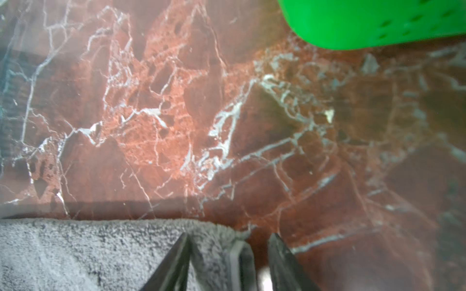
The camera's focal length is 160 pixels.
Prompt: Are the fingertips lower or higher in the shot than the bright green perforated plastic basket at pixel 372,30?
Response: The fingertips are lower in the shot.

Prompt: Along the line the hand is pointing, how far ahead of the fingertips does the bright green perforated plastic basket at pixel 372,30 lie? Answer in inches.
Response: Estimated 0.8 inches.

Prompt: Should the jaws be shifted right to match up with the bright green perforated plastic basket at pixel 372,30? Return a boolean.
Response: true

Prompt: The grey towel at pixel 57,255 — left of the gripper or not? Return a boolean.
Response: true

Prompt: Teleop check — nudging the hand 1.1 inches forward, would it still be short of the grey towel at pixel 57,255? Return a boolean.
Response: true

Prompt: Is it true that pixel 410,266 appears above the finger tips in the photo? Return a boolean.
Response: False.

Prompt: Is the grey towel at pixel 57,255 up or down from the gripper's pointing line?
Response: It's down in the gripper's frame.

